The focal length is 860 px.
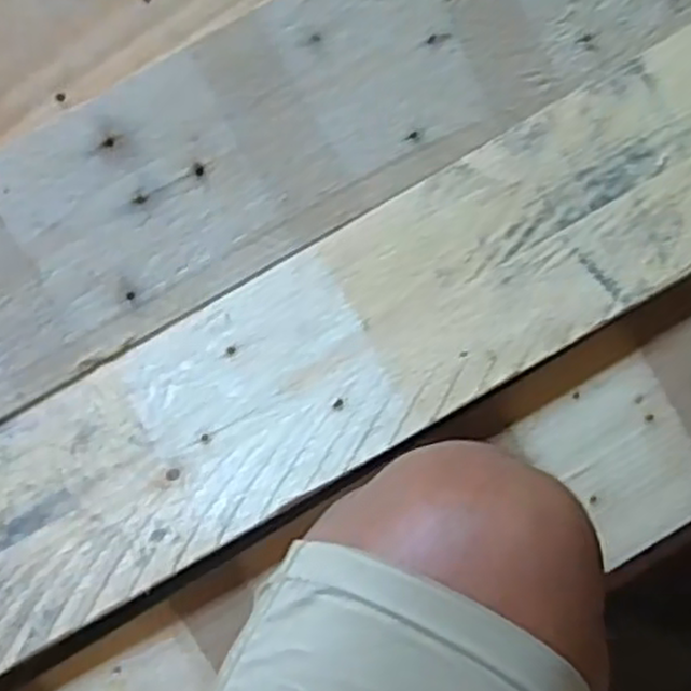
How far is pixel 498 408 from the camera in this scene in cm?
51.7

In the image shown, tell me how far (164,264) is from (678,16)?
34.9 centimetres

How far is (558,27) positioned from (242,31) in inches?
7.50

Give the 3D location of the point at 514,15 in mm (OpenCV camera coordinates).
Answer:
(102, -197, 532)

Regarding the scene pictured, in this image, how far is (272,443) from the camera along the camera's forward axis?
1.666 feet

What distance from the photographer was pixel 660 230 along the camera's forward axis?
518 mm

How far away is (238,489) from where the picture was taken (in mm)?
505

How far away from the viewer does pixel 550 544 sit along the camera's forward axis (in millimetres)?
346

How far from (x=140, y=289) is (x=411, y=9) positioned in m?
0.230

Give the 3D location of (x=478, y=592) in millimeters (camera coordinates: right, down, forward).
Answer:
(51, 96, 327)

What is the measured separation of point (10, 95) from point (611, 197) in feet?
1.193

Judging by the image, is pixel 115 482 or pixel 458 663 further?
pixel 115 482

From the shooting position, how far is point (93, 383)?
52.0 cm

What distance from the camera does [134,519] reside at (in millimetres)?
505

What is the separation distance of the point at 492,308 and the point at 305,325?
111mm

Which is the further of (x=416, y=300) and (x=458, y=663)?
(x=416, y=300)

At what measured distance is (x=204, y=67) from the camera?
0.510 meters

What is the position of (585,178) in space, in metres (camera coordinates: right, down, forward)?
(0.146, -0.099, 0.527)

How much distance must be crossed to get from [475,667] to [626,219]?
11.97 inches

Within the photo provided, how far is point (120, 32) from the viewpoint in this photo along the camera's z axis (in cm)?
52.8
